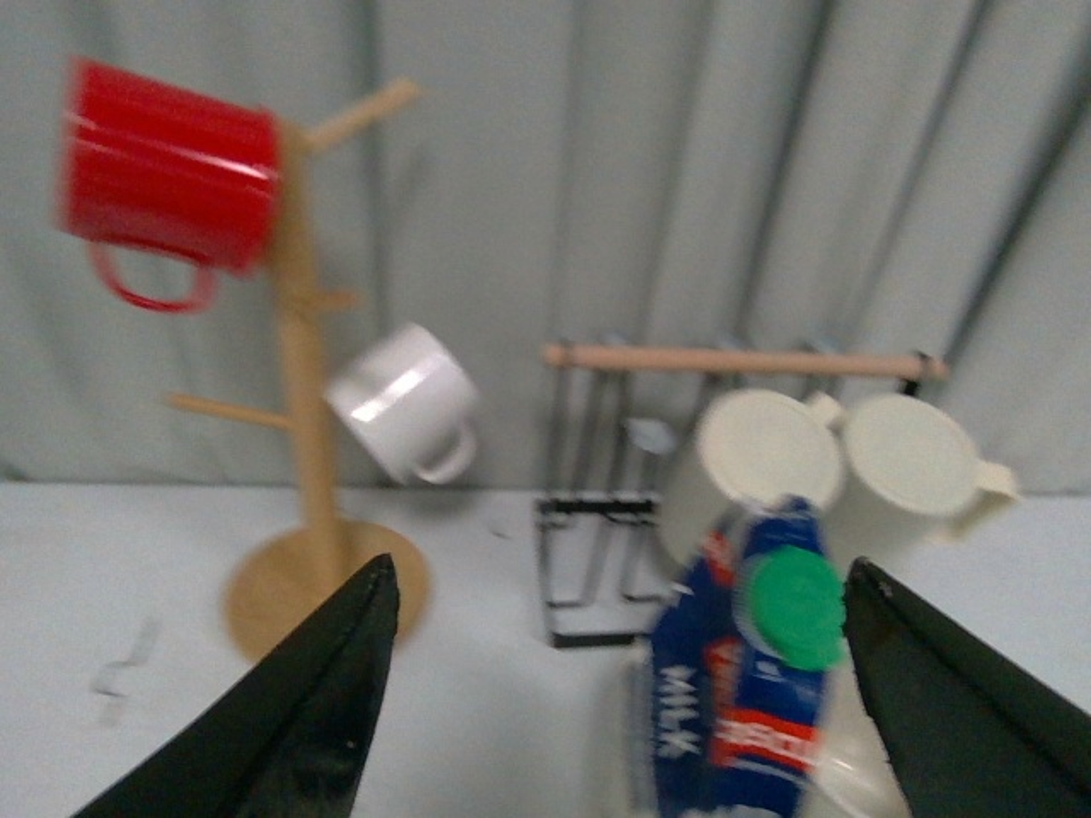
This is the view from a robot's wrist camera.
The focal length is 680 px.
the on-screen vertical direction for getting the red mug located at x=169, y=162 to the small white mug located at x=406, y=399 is down
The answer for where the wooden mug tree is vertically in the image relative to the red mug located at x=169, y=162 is down.
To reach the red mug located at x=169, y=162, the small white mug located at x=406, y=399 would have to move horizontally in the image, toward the left.
